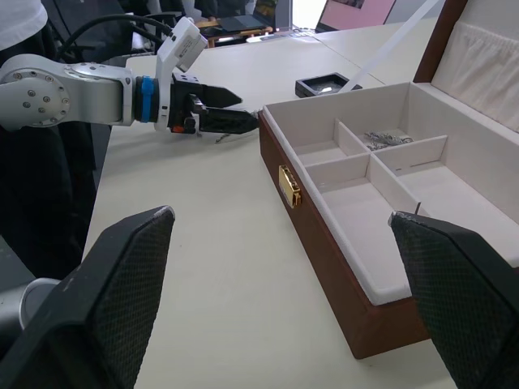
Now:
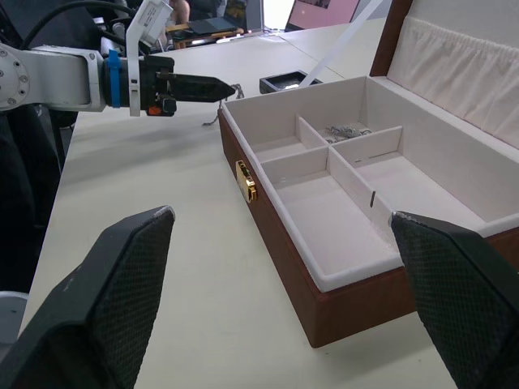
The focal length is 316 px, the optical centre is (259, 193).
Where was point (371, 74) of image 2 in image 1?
[415, 81]
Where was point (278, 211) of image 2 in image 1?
[326, 219]
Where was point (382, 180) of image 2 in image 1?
[425, 190]
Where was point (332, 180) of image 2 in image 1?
[372, 187]
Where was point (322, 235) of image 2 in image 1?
[363, 244]
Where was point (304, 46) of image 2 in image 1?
[339, 48]
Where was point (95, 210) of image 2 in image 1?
[135, 206]
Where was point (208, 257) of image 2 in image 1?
[248, 259]
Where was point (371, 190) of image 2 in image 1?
[416, 200]
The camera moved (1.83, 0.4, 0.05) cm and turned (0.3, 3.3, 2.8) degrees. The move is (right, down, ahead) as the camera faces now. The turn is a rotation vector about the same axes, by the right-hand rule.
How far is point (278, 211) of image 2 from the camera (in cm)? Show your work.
Match in image 1: (326, 219)
Lens distortion: small
Corrected for the turn = (326, 219) rotated by (-0.3, -3.3, -2.8) degrees = (308, 218)
Disparity in x = 308 - 278 = 30 px
Pixels from centre = 308 - 259 = 49 px
Depth = (focal length × move right - pixels from centre × move ahead) / disparity = (316 × 1.83 - 49 × 0.05) / 30 = (578.28 - 2.45) / 30 = 575.83 / 30 = 19.2 cm
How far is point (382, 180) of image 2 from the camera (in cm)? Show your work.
Match in image 1: (425, 190)
Lens distortion: small
Corrected for the turn = (425, 190) rotated by (-0.3, -3.3, -2.8) degrees = (402, 184)
Disparity in x = 402 - 382 = 20 px
Pixels from centre = 402 - 259 = 143 px
Depth = (focal length × move right - pixels from centre × move ahead) / disparity = (316 × 1.83 - 143 × 0.05) / 20 = (578.28 - 7.15) / 20 = 571.13 / 20 = 28.6 cm
